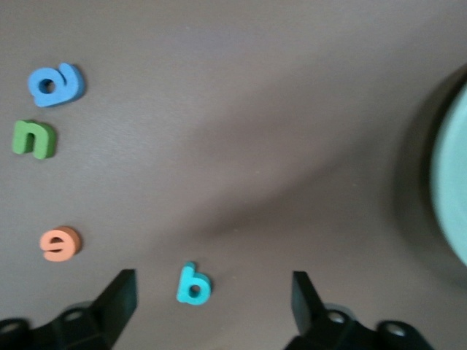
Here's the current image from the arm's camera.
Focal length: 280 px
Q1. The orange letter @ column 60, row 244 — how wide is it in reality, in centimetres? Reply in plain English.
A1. The span of the orange letter @ column 60, row 244 from edge to edge is 2.8 centimetres.

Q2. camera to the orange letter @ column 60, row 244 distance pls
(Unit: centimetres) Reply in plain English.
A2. Seen from the camera, the orange letter @ column 60, row 244 lies at a depth of 21.1 centimetres.

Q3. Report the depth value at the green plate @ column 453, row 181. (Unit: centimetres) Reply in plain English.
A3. Looking through the camera, the green plate @ column 453, row 181 is about 20.0 centimetres away.

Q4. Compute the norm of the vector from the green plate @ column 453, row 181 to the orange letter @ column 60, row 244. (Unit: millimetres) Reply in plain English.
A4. Going straight from the green plate @ column 453, row 181 to the orange letter @ column 60, row 244 covers 292 millimetres.

